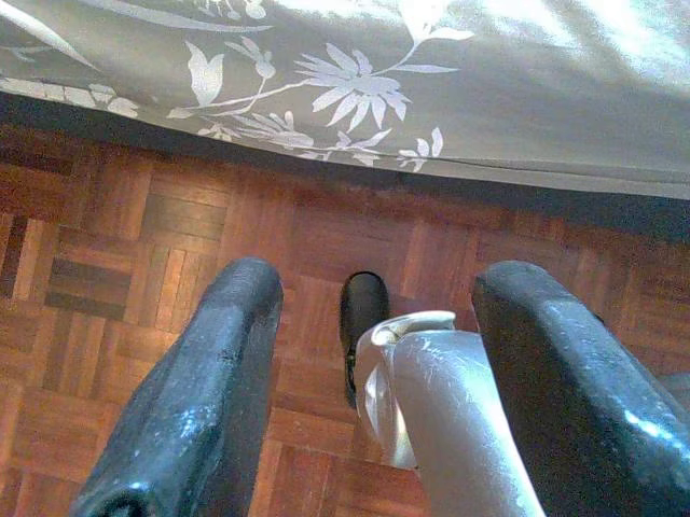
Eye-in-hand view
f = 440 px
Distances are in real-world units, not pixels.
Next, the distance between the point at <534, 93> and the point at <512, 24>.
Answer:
about 5.3 centimetres
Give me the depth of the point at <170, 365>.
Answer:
about 6.2 centimetres
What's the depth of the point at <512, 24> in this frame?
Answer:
about 24.6 centimetres
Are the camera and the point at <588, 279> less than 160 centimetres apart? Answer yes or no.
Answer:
yes
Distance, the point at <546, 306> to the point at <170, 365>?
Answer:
about 6.2 centimetres
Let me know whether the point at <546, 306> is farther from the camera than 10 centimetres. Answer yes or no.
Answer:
no
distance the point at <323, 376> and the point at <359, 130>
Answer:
about 43.1 centimetres
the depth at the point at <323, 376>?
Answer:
about 68.1 centimetres
